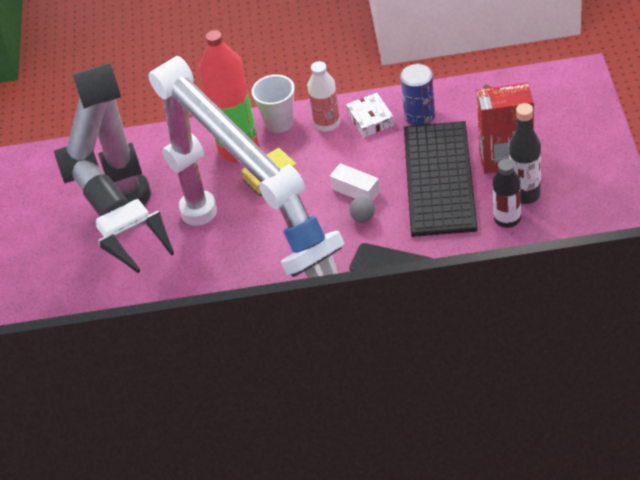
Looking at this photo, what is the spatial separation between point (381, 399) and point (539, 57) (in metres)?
1.905

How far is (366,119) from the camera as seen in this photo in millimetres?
2996

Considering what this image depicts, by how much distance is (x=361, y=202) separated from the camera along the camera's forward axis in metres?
2.812

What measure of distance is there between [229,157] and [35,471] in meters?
0.766

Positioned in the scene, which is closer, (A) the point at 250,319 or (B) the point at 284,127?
(A) the point at 250,319

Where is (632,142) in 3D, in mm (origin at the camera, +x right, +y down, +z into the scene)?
(635, -198, 2905)

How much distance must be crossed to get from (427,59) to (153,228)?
1837mm

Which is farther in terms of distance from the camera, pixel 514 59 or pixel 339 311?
pixel 514 59

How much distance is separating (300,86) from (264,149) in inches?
50.70

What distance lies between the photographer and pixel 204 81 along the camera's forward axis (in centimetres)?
284.5

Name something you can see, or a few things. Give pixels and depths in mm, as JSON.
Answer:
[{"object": "bottle", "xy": [506, 195], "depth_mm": 2723}, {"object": "box", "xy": [499, 121], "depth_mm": 2787}]

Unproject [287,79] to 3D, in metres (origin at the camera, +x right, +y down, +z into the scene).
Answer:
(-0.068, -0.337, 3.006)

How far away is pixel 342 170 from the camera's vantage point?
2.890 meters

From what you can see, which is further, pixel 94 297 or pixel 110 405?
pixel 94 297

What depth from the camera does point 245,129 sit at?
2.940 meters

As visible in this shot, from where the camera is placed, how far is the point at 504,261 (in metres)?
2.355

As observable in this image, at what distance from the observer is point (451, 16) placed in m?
4.174

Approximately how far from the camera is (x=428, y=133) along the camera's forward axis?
2.965 m
